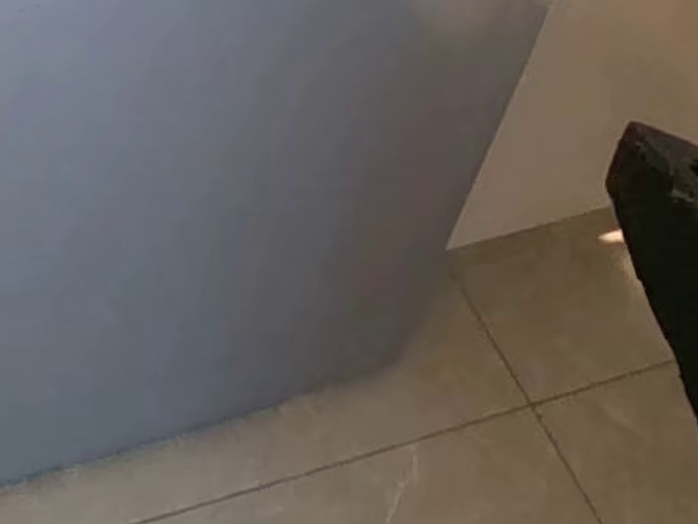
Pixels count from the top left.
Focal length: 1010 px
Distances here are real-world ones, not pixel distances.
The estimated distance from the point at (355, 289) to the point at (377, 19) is 13.4 in.
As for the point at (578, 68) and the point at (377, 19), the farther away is the point at (578, 68).
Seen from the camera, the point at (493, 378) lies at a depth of 46.4 in.
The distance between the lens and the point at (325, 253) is 34.1 in.
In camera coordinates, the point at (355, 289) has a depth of 37.2 in.
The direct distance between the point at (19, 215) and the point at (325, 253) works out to 11.6 in.
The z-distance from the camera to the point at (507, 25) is 28.2 in.
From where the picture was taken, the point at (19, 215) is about 25.6 in away.
